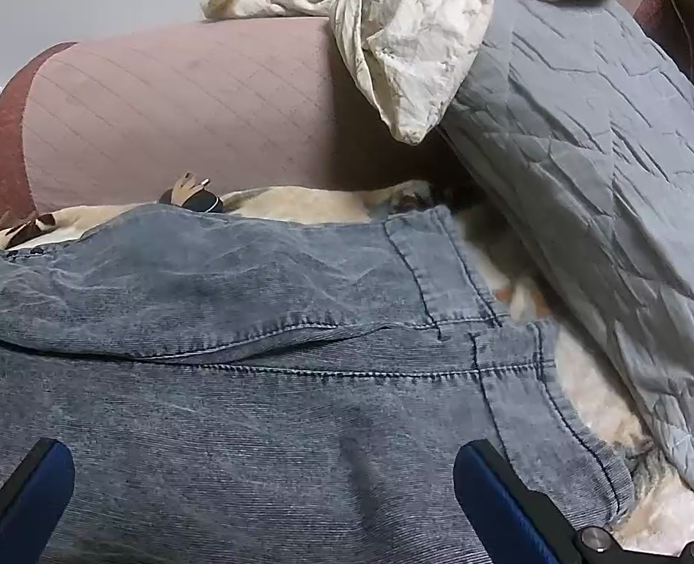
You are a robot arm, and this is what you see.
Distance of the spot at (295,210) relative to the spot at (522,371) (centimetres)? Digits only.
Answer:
26.9
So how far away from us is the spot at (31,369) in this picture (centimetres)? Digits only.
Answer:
24.4
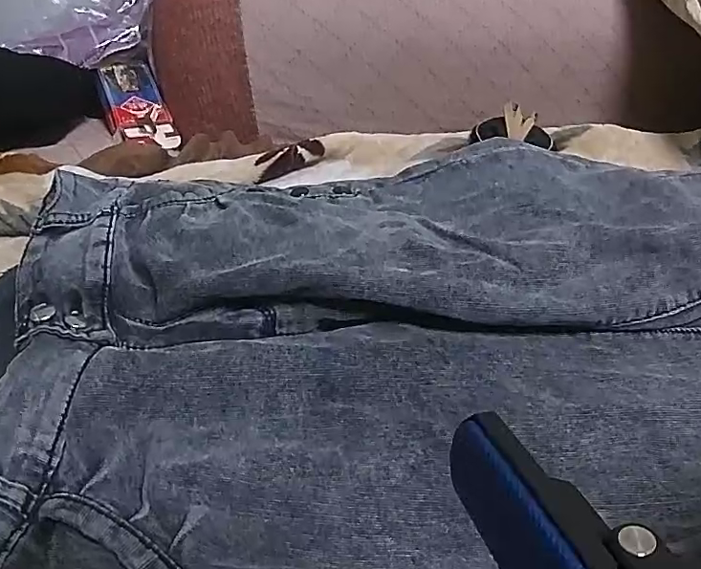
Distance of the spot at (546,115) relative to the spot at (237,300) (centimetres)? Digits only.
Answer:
37.6
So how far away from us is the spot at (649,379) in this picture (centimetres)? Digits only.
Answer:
29.6
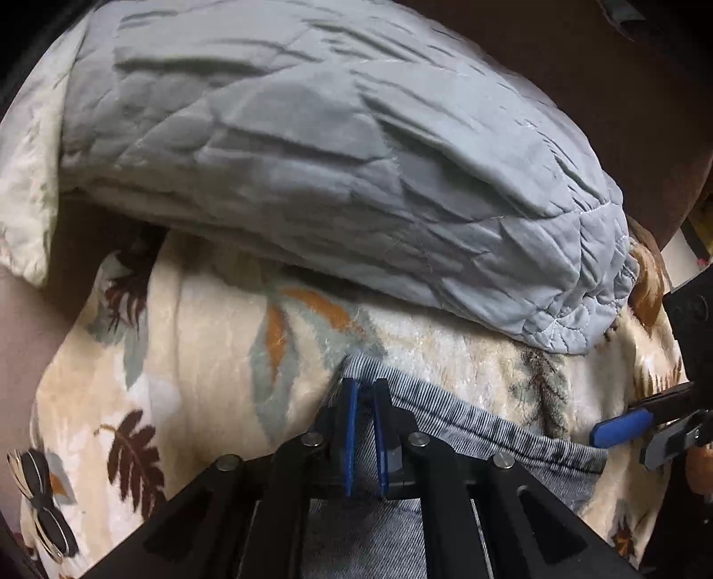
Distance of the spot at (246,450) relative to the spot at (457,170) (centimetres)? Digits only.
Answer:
16.9
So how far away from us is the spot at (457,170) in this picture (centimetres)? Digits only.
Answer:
9.1
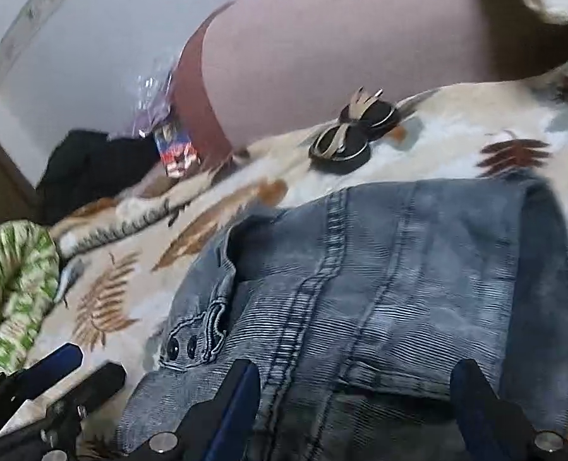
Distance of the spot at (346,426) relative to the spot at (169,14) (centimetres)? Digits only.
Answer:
88.6
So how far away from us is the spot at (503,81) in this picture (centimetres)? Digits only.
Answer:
37.3
